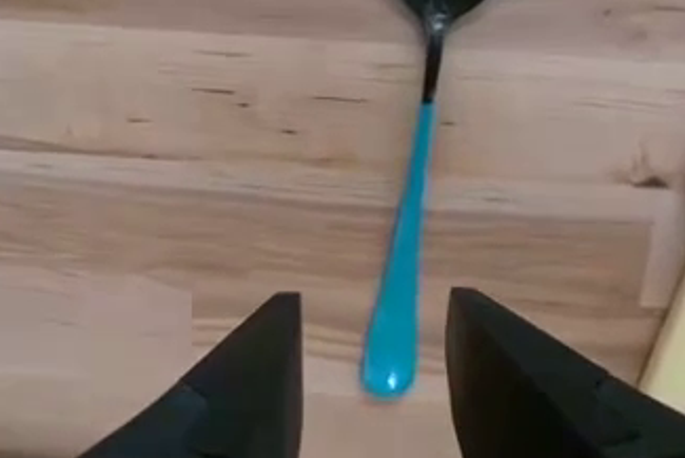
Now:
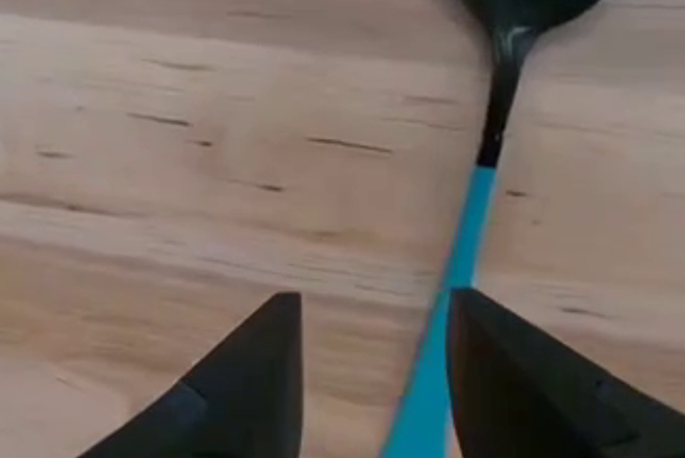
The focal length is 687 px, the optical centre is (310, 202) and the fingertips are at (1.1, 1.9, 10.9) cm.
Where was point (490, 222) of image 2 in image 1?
[433, 144]
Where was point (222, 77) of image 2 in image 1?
[255, 59]
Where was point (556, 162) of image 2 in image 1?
[471, 101]
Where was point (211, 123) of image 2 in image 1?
[248, 91]
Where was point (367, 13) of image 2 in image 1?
[345, 12]
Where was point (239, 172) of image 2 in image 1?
[266, 122]
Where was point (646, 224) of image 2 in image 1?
[530, 137]
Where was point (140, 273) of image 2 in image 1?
[197, 200]
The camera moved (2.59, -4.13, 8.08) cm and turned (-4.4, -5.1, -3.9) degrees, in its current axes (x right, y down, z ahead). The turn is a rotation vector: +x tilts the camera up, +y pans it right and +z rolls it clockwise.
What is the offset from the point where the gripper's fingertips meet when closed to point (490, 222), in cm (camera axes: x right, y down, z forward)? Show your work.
Match in image 1: (433, 144)
Lens distortion: small
With the camera's turn undone = (433, 144) rotated by (4.4, 5.1, 3.9) degrees = (504, 100)
Parallax in y = 100 - 222 = -122 px
Pixels from centre = 100 - 202 = -102 px
Depth = (focal length * move down - pixels from centre * move ahead) / parallax = (687 * (-4.13) - (-102) * 8.08) / (-122) = (-2837.31 - (-824.16)) / (-122) = -2013.15 / (-122) = 16.5 cm
Right of the camera = (x - centre x) * depth / focal length = (490 - 310) * 16.5 / 687 = 4.3 cm
Down from the camera = (y - centre y) * depth / focal length = (222 - 202) * 16.5 / 687 = 0.5 cm
Offset = (right, down, depth) - fingertips = (4.3, 0.5, 16.5) - (1.1, 1.9, 10.9) = (3.2, -1.4, 5.6) cm
Between the fingers? no
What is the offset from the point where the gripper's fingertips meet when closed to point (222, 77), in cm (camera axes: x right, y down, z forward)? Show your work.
Match in image 1: (255, 59)
Lens distortion: small
With the camera's turn undone = (255, 59) rotated by (4.4, 5.1, 3.9) degrees = (328, 2)
Parallax in x = 328 - 222 = 106 px
Pixels from centre = 328 - 310 = 18 px
Depth = (focal length * move right - pixels from centre * move ahead) / parallax = (687 * 2.59 - 18 * 8.08) / 106 = (1779.33 - 145.44) / 106 = 1633.89 / 106 = 15.4 cm
Right of the camera = (x - centre x) * depth / focal length = (222 - 310) * 15.4 / 687 = -2.0 cm
Down from the camera = (y - centre y) * depth / focal length = (77 - 202) * 15.4 / 687 = -2.8 cm
Offset = (right, down, depth) - fingertips = (-2.0, -2.8, 15.4) - (1.1, 1.9, 10.9) = (-3.1, -4.7, 4.5) cm
Between the fingers? no
